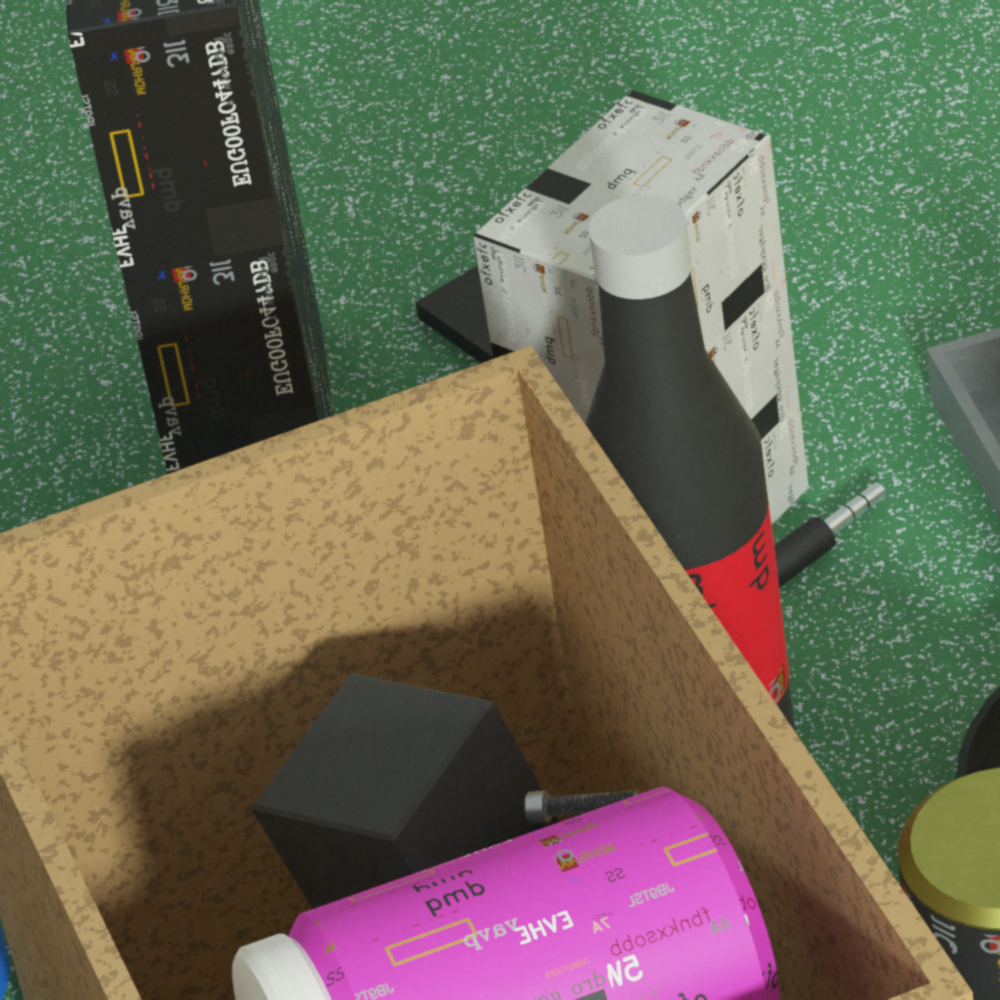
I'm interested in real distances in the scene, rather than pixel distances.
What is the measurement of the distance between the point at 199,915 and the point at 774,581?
8.44 inches

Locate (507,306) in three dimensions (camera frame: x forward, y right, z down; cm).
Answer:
(158.2, 0.3, -6.5)

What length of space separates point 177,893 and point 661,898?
29.4 centimetres

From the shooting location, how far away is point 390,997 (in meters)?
1.216

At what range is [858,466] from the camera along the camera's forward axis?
5.575ft

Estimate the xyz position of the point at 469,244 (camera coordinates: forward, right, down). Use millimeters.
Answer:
(1826, -12, -99)

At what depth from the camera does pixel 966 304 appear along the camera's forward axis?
176.1cm

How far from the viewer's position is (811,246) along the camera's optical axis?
70.81 inches

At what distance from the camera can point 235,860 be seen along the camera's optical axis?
58.71 inches

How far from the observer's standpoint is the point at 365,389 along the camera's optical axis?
176.7 cm

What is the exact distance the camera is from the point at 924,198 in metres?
1.812

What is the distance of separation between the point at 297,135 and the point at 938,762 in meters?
0.453

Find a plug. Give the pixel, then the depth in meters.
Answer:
[820,534], 1.657 meters

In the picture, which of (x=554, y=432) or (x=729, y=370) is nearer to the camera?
(x=554, y=432)

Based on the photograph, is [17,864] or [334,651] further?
[334,651]

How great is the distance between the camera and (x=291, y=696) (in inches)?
57.45

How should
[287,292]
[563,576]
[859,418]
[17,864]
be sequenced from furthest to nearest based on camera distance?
[859,418], [287,292], [563,576], [17,864]

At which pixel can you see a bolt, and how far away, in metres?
(550,807), 1.372 metres

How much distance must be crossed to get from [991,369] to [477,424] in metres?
0.345
